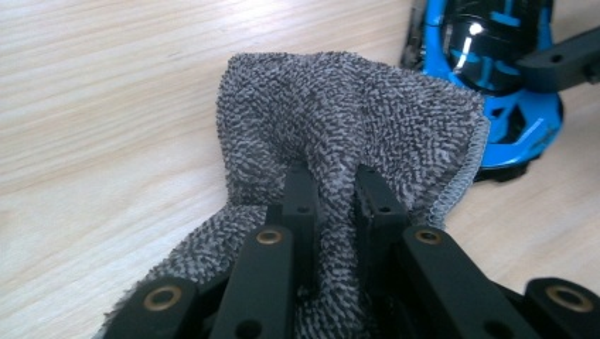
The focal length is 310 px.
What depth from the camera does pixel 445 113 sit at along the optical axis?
0.311 ft

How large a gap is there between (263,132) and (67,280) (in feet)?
0.294

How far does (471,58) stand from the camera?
0.133 m

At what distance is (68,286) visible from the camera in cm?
10.9

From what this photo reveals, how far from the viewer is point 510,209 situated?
5.36 inches

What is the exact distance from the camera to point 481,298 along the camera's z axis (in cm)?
5.0

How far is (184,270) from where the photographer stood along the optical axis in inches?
3.21

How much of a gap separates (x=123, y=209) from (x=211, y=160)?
3.9 cm

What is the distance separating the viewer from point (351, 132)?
0.090 m

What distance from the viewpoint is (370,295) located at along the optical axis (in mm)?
75

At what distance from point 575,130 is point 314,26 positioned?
145 millimetres

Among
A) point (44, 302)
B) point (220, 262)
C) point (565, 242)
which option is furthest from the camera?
point (565, 242)

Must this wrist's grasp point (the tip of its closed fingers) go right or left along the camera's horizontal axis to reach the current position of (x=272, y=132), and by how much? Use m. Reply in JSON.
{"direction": "left", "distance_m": 0.018}

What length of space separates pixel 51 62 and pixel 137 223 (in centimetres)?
9.0

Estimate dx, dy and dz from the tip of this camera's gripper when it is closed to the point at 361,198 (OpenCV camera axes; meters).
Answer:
(0.006, 0.000, -0.036)

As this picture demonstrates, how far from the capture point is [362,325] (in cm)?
7.3

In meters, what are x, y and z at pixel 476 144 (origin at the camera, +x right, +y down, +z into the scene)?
(0.056, -0.008, 0.097)

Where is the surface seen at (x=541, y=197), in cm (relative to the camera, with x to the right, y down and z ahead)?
(11.1, 1.3, 14.0)

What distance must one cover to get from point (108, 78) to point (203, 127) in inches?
2.01

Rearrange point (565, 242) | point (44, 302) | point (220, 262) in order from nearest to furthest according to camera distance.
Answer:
point (220, 262) < point (44, 302) < point (565, 242)

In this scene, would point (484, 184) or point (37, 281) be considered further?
point (484, 184)

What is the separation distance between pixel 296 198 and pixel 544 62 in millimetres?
112

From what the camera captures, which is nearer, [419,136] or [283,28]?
[419,136]

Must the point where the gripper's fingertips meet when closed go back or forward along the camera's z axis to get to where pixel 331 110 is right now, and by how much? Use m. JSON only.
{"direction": "back", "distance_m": 0.023}

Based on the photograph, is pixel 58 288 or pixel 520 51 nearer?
pixel 58 288

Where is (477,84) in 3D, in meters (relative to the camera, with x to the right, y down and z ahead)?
(0.075, -0.037, 0.130)

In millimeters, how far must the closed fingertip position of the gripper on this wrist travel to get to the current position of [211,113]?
65
